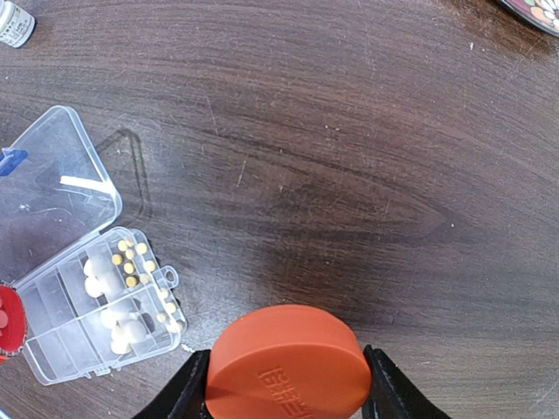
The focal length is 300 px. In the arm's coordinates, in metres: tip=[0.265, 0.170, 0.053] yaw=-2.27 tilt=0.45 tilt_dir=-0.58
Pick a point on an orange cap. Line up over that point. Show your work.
Orange cap: at (288, 361)
Going straight down, the gripper lands at: (288, 366)
Gap right in the image ≈ 0.002 m
Gap up in the image ≈ 0.013 m
Image right, in the arm's axes = (cos(yaw), sin(yaw)) = (cos(-2.27), sin(-2.27)) = (-0.644, -0.765)
Image up, in the arm's axes = (-sin(yaw), cos(yaw)) = (0.765, -0.644)
Move = gap right × image right + gap up × image up = 0.002 × (-0.644, -0.765) + 0.013 × (0.765, -0.644) = (0.009, -0.010) m
New position = tip + move = (0.265, 0.170) + (0.009, -0.010) = (0.274, 0.160) m
Distance to move = √(0.009² + (-0.010)²) = 0.013 m
Lined up already (within 0.02 m)? 0.013 < 0.02, so yes
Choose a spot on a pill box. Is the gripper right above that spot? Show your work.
Pill box: at (61, 201)
Going straight down, the gripper lands at: (288, 366)
Gap right in the image ≈ -0.136 m
Gap up in the image ≈ 0.064 m
Image right, in the arm's axes = (cos(yaw), sin(yaw)) = (cos(-2.27), sin(-2.27)) = (-0.644, -0.765)
Image up, in the arm's axes = (-sin(yaw), cos(yaw)) = (0.765, -0.644)
Move = gap right × image right + gap up × image up = -0.136 × (-0.644, -0.765) + 0.064 × (0.765, -0.644) = (0.137, 0.063) m
New position = tip + move = (0.265, 0.170) + (0.137, 0.063) = (0.402, 0.233) m
Distance to move = √(0.137² + 0.063²) = 0.151 m
Lined up (within 0.02 m)? 0.151 ≥ 0.02, so no
